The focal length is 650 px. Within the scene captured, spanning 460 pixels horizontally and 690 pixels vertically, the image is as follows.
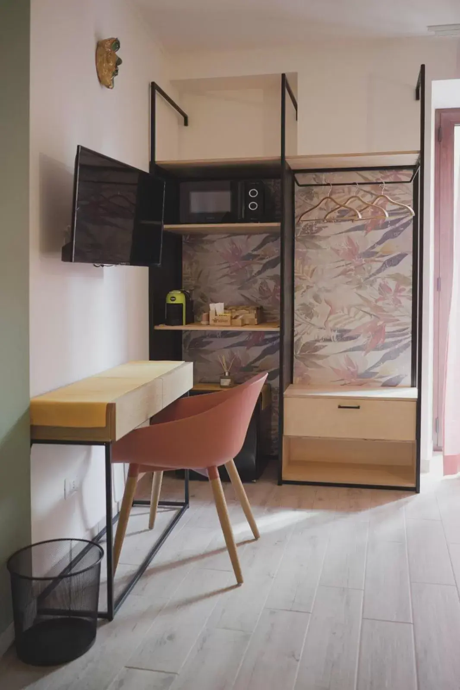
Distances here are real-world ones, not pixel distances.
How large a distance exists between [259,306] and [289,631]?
2.31 metres

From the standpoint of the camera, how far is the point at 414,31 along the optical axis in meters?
3.77

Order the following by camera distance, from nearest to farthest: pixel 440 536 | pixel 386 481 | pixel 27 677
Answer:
pixel 27 677
pixel 440 536
pixel 386 481

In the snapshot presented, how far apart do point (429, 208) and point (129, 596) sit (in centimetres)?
293

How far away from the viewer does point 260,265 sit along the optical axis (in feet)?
13.9

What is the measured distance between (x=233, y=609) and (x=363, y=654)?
49cm

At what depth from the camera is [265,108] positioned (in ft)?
13.8

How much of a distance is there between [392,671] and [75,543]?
1.34m

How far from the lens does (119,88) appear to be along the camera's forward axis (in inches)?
128

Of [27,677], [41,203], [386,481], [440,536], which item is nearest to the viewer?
[27,677]

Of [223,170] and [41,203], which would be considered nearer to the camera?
[41,203]

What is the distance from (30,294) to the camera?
231 cm

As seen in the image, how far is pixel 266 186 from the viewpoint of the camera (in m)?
3.91

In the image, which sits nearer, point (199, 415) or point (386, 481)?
point (199, 415)

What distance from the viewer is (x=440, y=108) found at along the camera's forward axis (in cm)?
432

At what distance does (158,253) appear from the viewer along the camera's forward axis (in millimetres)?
3271

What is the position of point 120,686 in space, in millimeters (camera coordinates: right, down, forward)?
(-312, 975, 1861)

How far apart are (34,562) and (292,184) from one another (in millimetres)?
2793

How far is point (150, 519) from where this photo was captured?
10.1 ft

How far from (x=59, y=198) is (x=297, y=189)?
201 centimetres

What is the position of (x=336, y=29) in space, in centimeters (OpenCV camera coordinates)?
(61, -180, 372)

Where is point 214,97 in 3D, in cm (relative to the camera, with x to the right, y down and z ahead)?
(-10, -162, 428)

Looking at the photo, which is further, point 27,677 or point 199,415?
point 199,415
